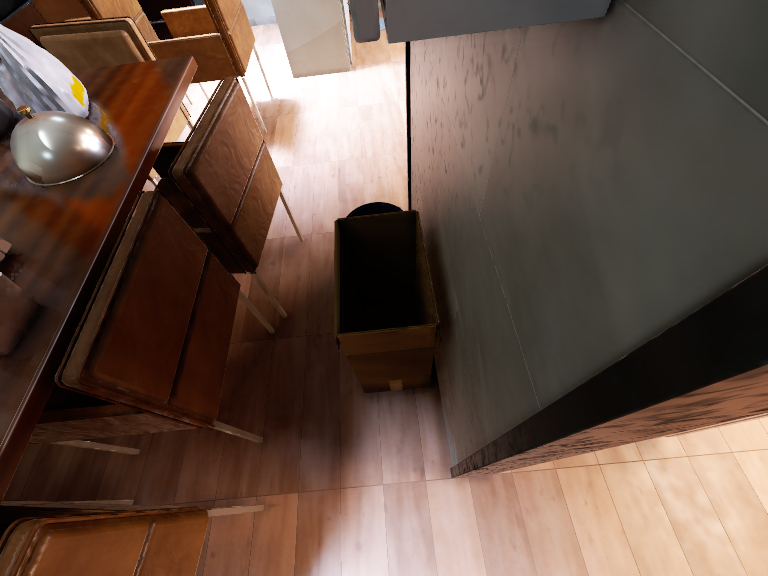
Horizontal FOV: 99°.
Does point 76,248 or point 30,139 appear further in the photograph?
point 30,139

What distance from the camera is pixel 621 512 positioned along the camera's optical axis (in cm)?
106.5

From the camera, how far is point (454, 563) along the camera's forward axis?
1.031 meters

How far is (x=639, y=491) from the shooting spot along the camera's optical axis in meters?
1.090

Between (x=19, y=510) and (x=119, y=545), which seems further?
(x=19, y=510)

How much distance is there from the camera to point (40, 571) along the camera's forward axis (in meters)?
0.441

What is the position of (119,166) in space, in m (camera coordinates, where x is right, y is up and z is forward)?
(-0.786, 0.361, 0.981)

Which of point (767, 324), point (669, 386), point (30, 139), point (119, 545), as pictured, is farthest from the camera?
point (30, 139)

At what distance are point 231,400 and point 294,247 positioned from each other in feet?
2.635

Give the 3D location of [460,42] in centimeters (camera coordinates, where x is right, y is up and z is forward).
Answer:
(11.8, 37.7, 50.7)

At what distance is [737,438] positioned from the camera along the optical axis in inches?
45.18

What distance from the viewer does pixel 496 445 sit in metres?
0.513

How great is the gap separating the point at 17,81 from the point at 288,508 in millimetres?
1589

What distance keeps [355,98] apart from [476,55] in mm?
2352

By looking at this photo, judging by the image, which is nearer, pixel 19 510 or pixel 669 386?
pixel 669 386

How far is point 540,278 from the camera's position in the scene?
322 millimetres

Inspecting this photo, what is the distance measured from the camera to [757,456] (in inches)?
43.94

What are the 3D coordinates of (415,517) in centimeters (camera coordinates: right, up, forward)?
(10.5, -76.5, 110.0)

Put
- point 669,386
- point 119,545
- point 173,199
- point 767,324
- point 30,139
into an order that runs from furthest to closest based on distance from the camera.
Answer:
point 173,199, point 30,139, point 119,545, point 669,386, point 767,324

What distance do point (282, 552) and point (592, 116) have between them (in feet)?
4.541

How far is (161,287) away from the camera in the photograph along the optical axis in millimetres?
766

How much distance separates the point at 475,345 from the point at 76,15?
3.519 metres

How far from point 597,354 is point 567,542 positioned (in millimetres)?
1170
